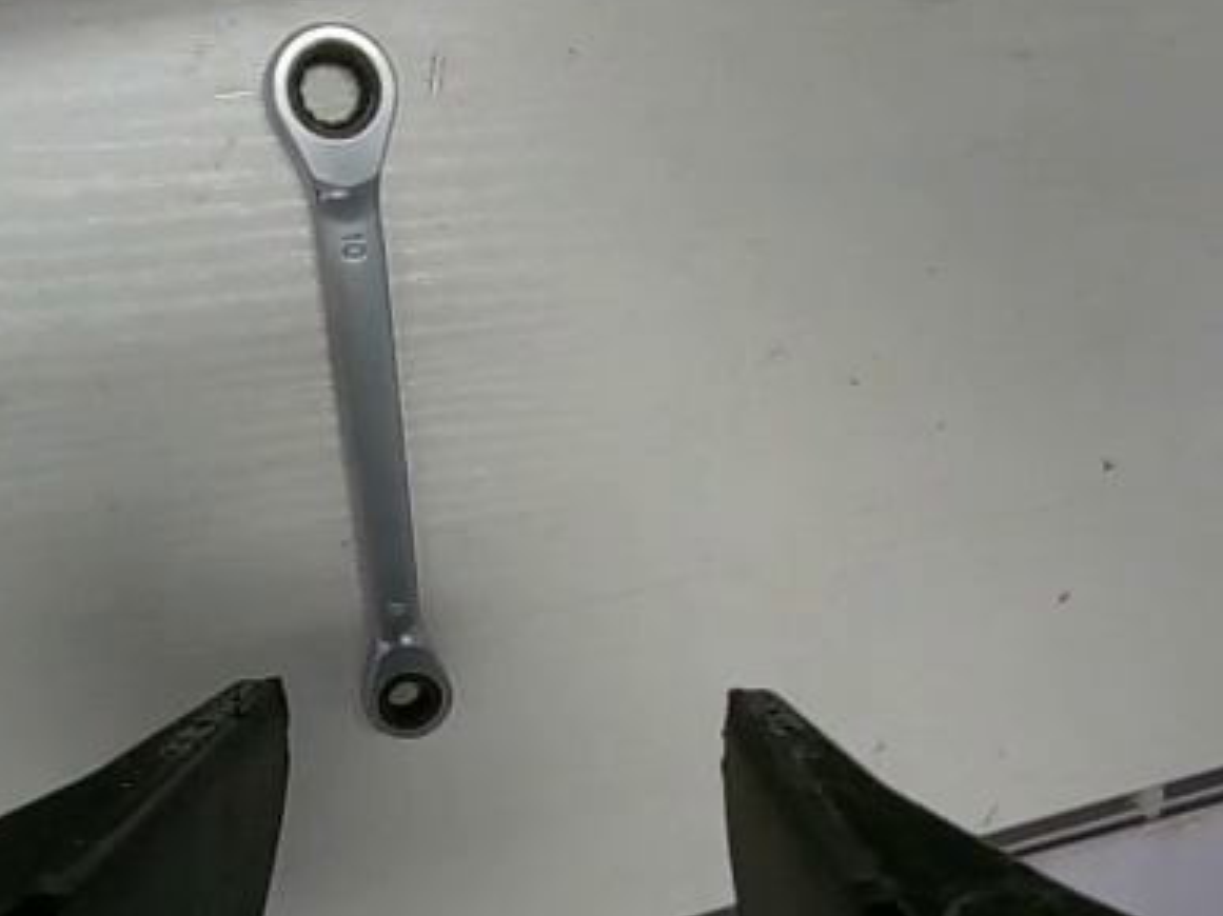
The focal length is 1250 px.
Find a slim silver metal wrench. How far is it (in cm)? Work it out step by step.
Pixel: (371, 374)
Endpoints: (323, 23), (387, 734)
Apparent size = sqrt((387 - 323)^2 + (734 - 23)^2) = 714 px
Physical size ≈ 13.6 cm
Distance from the camera = focal length * physical size / apparent size = 1250 * 13.6 / 714 = 23.8 cm
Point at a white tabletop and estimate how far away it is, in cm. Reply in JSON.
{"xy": [981, 279], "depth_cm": 27.2}
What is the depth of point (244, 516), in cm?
24.1
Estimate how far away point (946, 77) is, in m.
0.253
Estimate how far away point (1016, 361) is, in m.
0.283
